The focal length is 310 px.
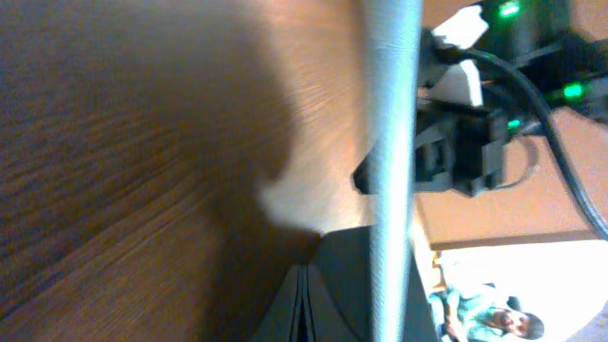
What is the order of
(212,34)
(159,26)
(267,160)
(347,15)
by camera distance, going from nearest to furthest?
(159,26)
(212,34)
(267,160)
(347,15)

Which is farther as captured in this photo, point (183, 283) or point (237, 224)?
point (237, 224)

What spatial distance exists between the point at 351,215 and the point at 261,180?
17.7 centimetres

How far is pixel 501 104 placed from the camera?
0.825ft

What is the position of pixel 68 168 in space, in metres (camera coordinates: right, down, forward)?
(-0.089, -0.001, 0.115)

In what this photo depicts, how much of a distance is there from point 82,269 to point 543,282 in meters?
2.706

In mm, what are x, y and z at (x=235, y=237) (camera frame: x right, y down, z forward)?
(-42, 40, 187)

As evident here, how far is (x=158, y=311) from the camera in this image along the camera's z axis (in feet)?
0.440

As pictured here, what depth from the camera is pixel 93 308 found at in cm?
11.3

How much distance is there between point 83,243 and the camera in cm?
11.4

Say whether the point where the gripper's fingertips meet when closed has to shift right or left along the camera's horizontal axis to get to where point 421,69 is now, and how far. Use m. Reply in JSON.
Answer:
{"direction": "right", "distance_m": 0.088}

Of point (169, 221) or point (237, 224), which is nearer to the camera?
point (169, 221)

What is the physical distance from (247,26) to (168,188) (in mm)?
163

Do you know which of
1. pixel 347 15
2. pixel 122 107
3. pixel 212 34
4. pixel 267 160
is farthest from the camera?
pixel 347 15

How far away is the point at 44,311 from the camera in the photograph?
100mm

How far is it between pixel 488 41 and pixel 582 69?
7.3 centimetres

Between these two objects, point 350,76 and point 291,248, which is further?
point 350,76

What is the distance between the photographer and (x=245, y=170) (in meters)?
0.210

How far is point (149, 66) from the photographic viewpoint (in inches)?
6.22

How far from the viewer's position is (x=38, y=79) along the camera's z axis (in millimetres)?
113

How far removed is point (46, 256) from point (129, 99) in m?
0.075

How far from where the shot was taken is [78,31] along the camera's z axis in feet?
0.425

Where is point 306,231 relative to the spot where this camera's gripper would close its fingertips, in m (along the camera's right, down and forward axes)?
(0.003, 0.018, 0.171)

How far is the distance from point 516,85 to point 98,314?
0.314m

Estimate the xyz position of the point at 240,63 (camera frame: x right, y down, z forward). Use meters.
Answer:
(-0.048, -0.082, 0.233)

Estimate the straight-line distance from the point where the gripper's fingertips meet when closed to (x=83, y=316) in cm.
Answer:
8.2

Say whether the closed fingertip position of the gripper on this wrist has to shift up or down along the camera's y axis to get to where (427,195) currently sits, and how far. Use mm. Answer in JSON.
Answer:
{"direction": "down", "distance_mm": 40}
